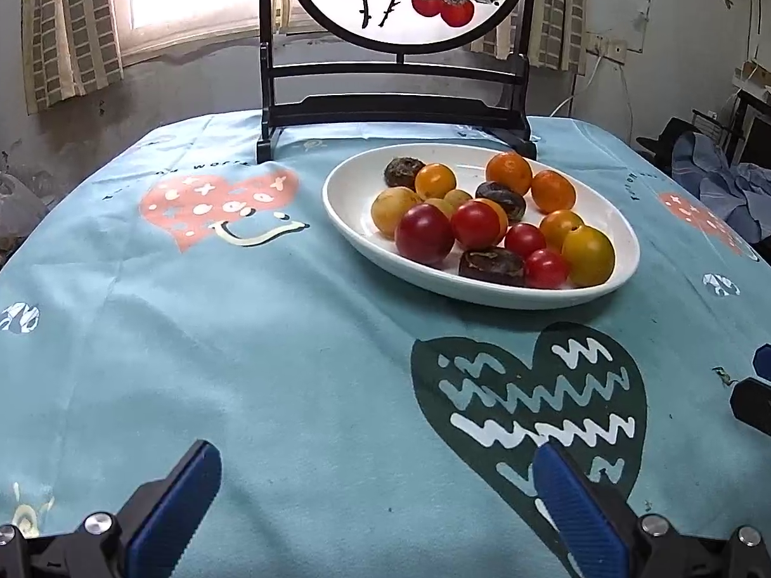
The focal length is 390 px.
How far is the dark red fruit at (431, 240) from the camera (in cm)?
24.5
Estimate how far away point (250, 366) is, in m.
0.198
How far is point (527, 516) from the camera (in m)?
0.146
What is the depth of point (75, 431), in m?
0.158
